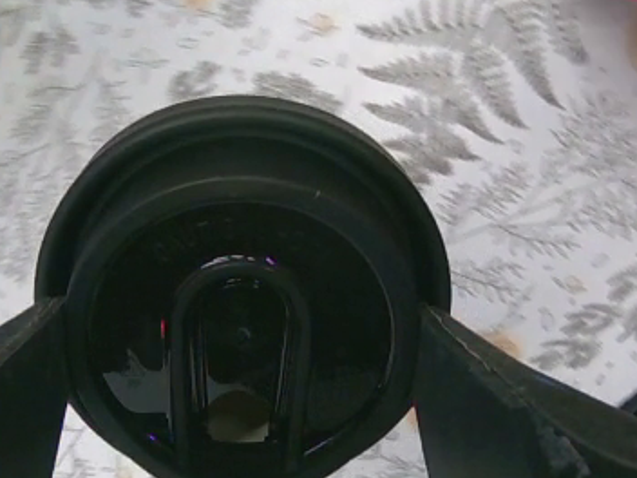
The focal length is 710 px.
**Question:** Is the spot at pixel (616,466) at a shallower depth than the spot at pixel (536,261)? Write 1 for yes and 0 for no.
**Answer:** 1

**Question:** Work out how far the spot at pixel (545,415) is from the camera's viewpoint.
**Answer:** It's 90 mm away.

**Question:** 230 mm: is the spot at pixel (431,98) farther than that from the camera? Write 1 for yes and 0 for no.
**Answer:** 1

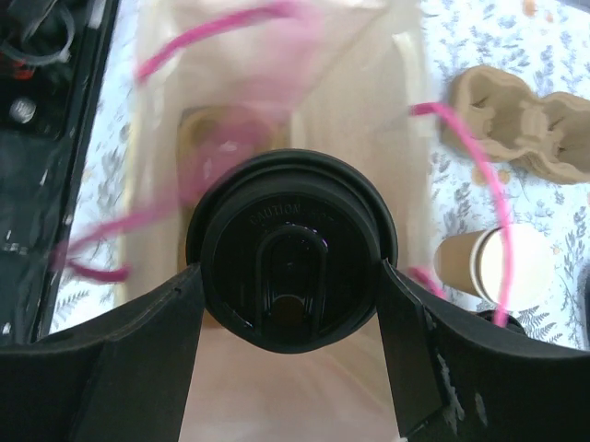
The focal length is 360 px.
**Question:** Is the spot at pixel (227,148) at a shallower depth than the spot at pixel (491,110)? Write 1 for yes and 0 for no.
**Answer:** 1

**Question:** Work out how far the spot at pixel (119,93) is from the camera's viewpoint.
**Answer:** It's 374 mm away.

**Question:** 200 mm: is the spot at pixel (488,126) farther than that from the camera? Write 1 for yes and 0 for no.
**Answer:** 1

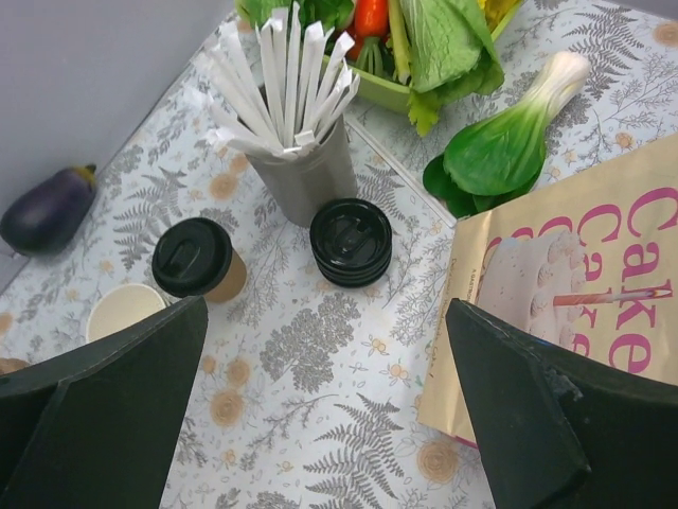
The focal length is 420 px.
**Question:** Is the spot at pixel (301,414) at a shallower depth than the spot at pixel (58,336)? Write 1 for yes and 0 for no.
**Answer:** 1

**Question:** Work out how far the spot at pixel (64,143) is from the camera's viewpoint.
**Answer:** It's 567 mm away.

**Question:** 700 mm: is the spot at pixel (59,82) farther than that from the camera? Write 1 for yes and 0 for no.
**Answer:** 0

